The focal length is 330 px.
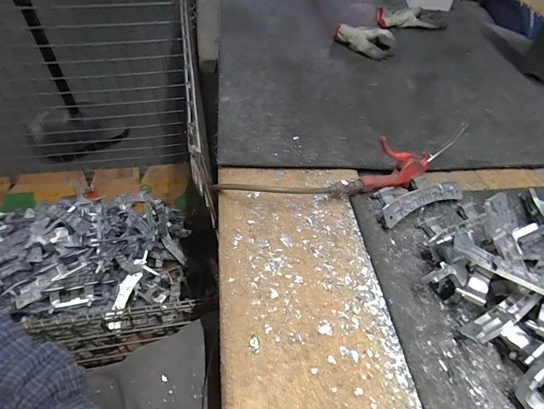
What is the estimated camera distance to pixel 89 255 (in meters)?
0.868

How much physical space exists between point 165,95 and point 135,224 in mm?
479

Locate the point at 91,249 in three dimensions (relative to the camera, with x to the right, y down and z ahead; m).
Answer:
(-0.471, 0.117, 0.875)

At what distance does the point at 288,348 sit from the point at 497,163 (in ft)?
1.651

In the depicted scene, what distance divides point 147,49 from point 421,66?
0.824 metres

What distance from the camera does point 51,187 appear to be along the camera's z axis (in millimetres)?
1361

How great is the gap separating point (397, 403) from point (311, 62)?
26.83 inches

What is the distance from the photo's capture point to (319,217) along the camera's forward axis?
49.1cm

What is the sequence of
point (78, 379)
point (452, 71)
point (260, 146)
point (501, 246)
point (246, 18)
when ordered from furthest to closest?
point (246, 18)
point (452, 71)
point (260, 146)
point (501, 246)
point (78, 379)

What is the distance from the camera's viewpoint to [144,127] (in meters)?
1.288

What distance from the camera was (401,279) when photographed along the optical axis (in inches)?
16.95

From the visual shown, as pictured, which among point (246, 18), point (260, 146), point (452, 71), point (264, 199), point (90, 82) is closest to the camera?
point (264, 199)

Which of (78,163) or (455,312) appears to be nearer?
(455,312)

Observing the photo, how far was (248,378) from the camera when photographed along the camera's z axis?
34.3 centimetres

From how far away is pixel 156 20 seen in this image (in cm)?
101.8

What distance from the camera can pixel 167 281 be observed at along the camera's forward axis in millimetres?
1025

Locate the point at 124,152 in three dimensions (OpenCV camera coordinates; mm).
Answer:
(-601, -213, 1368)

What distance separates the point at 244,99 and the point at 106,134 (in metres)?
0.883

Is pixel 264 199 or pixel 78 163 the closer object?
pixel 264 199

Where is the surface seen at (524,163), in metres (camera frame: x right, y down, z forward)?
(0.458, -0.074, 0.607)

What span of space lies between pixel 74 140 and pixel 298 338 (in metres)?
1.305

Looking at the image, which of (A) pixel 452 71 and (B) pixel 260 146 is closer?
(B) pixel 260 146

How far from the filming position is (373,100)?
0.706 metres
